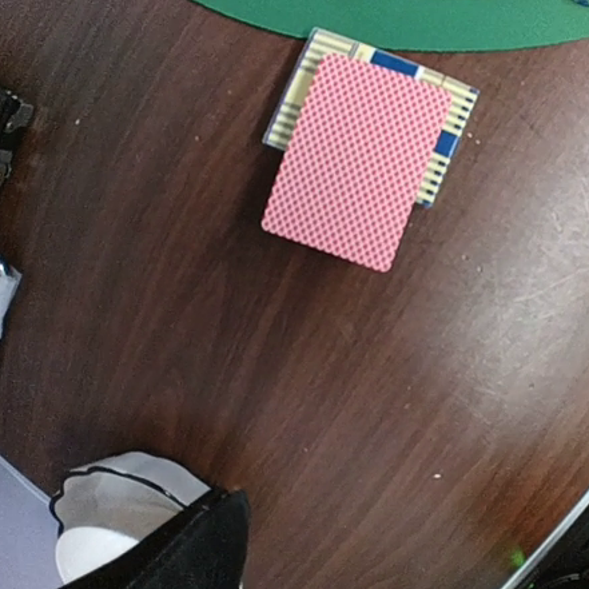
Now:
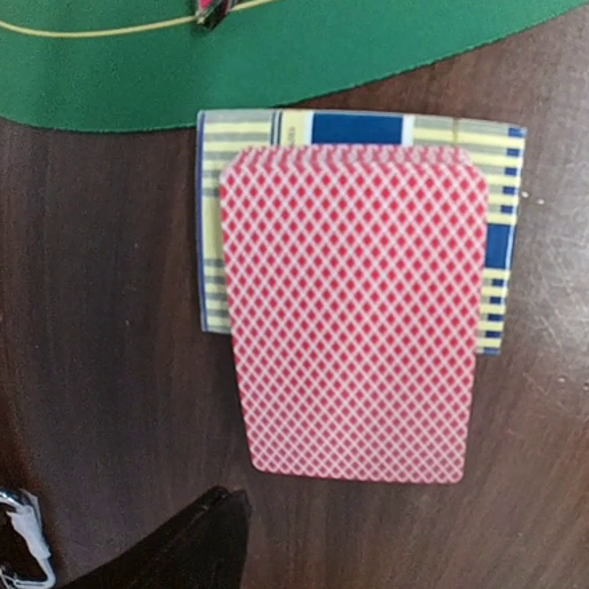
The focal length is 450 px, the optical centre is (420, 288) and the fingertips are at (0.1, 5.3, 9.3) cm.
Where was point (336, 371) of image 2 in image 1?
[338, 182]
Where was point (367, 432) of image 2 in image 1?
[341, 225]
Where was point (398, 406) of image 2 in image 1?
[364, 214]
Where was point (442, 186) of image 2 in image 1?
[426, 104]
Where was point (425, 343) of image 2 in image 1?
[391, 180]
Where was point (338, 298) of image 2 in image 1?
[355, 142]
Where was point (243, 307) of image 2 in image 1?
[302, 132]
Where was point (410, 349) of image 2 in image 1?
[382, 181]
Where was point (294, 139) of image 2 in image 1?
[361, 58]
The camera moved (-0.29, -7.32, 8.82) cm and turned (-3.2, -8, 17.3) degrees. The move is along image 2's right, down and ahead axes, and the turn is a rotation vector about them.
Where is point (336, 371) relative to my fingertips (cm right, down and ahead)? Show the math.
Match in image 1: (338, 182)
Lens distortion: small
With the camera's turn undone = (338, 182) rotated by (3.2, 8, -17.3) degrees = (369, 178)
Disparity in y = 178 - 371 = -193 px
Pixels from centre = 178 - 288 = -110 px
Depth = (focal length * move down - pixels from centre * move ahead) / disparity = (450 * (-7.32) - (-110) * 8.82) / (-193) = (-3294 - (-970.2)) / (-193) = -2323.8 / (-193) = 12.0 cm
Right of the camera = (x - centre x) * depth / focal length = (336 - 420) * 12.0 / 450 = -2.2 cm
Down from the camera = (y - centre y) * depth / focal length = (371 - 288) * 12.0 / 450 = 2.2 cm
From the fingertips = (right, down, depth) - fingertips = (-2.2, 2.2, 12.0) - (0.1, 5.3, 9.3) = (-2.3, -3.1, 2.7) cm
Is that point where the fingertips would close? no
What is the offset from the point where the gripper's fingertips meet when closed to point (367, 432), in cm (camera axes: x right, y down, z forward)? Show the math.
Match in image 1: (341, 225)
Lens distortion: small
With the camera's turn undone = (341, 225) rotated by (3.2, 8, -17.3) degrees = (385, 218)
Disparity in y = 218 - 432 = -214 px
Pixels from centre = 218 - 288 = -70 px
Depth = (focal length * move down - pixels from centre * move ahead) / disparity = (450 * (-7.32) - (-70) * 8.82) / (-214) = (-3294 - (-617.4)) / (-214) = -2676.6 / (-214) = 12.5 cm
Right of the camera = (x - centre x) * depth / focal length = (367 - 420) * 12.5 / 450 = -1.5 cm
Down from the camera = (y - centre y) * depth / focal length = (432 - 288) * 12.5 / 450 = 4.0 cm
From the fingertips = (right, down, depth) - fingertips = (-1.5, 4.0, 12.5) - (0.1, 5.3, 9.3) = (-1.6, -1.3, 3.2) cm
Is that point where the fingertips would close? no
